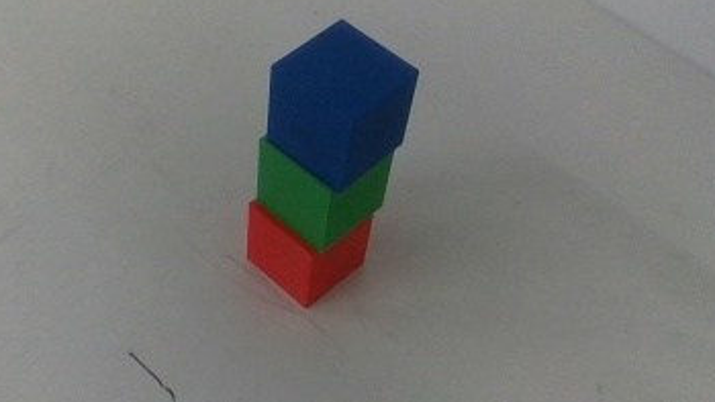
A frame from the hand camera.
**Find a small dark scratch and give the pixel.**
x=162, y=384

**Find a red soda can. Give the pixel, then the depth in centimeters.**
Not in frame.

